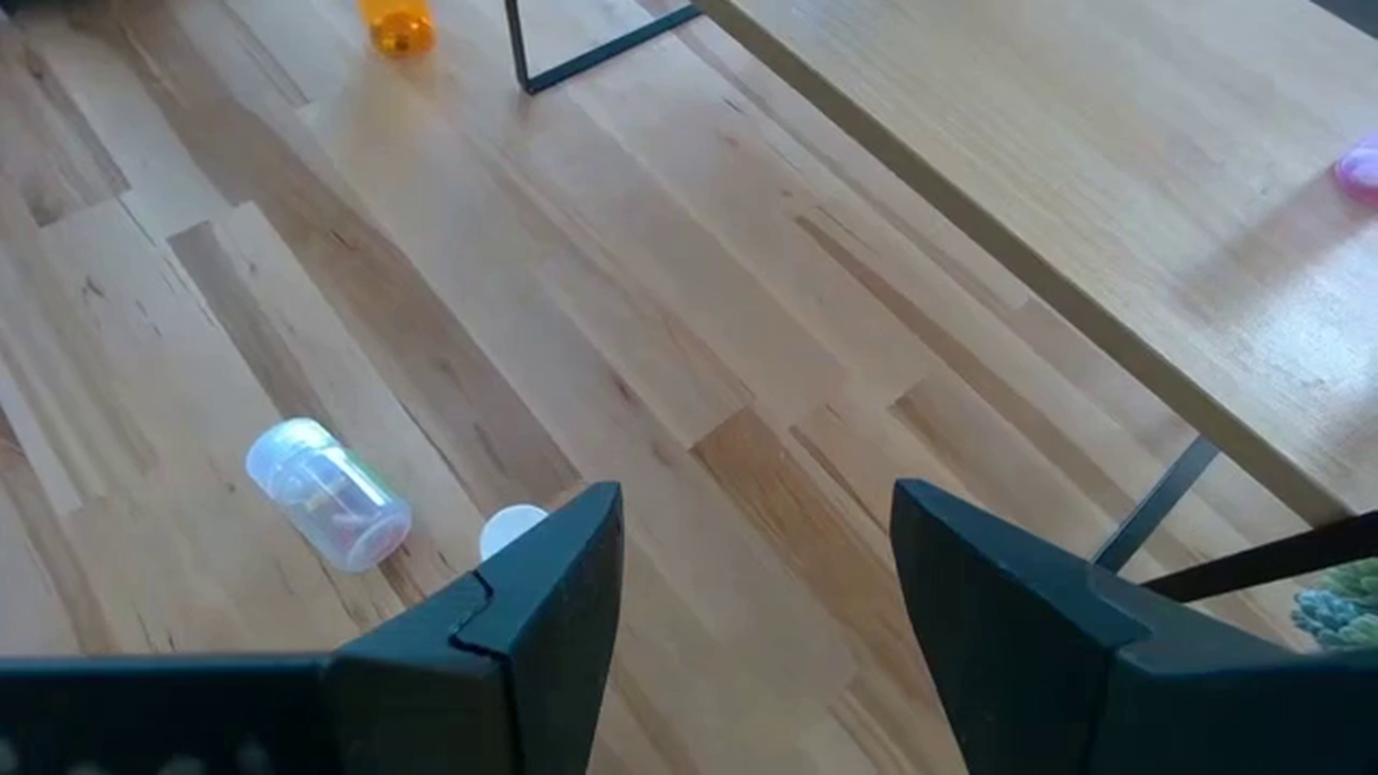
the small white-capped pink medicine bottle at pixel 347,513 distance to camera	267mm
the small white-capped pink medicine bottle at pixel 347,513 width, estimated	34mm
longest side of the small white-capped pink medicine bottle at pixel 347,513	67mm
